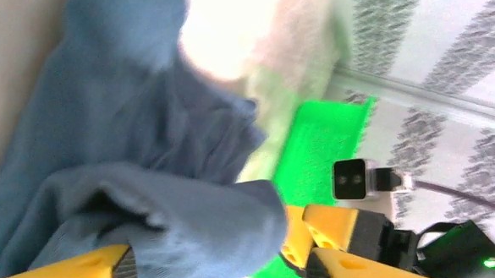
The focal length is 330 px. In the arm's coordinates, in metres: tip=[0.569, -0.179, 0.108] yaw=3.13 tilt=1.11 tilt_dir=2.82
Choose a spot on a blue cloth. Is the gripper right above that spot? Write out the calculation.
Blue cloth: at (82, 191)
Going straight down, the gripper lands at: (65, 184)
Gap right in the image ≈ 0.002 m
Gap up in the image ≈ -0.003 m
Image right, in the arm's axes = (cos(yaw), sin(yaw)) = (cos(3.13), sin(3.13)) = (-1.000, 0.012)
Image up, in the arm's axes = (-sin(yaw), cos(yaw)) = (-0.012, -1.000)
Move = gap right × image right + gap up × image up = 0.002 × (-1.000, 0.012) + (-0.003) × (-0.012, -1.000) = (-0.002, 0.003) m
Target = tip + move = (0.569, -0.179) + (-0.002, 0.003) = (0.567, -0.176) m
Length of the move = √((-0.002)² + 0.003²) = 0.004 m
Lined up (within 0.02 m)? 0.004 < 0.02, so yes
